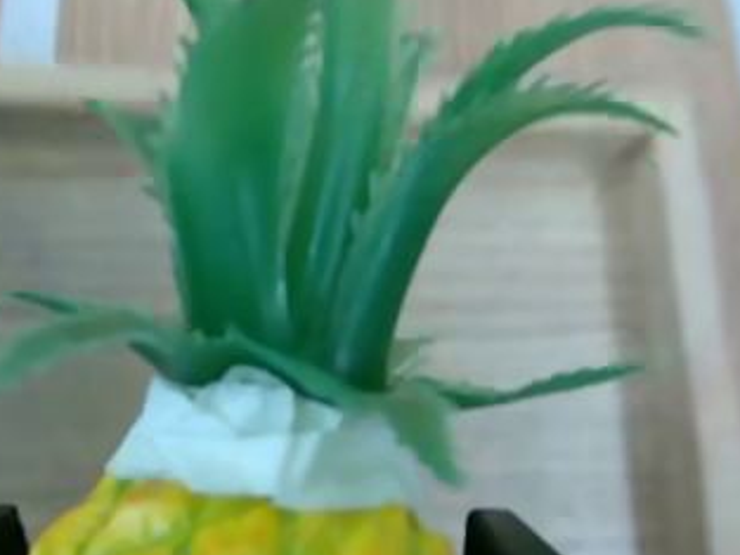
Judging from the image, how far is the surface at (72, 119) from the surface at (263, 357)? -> 85 mm
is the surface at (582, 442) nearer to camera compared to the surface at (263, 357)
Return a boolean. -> false
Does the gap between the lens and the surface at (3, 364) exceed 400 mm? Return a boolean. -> false
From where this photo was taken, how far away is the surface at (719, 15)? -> 213 mm
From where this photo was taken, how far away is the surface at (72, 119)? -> 164 mm
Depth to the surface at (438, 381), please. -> 163 mm
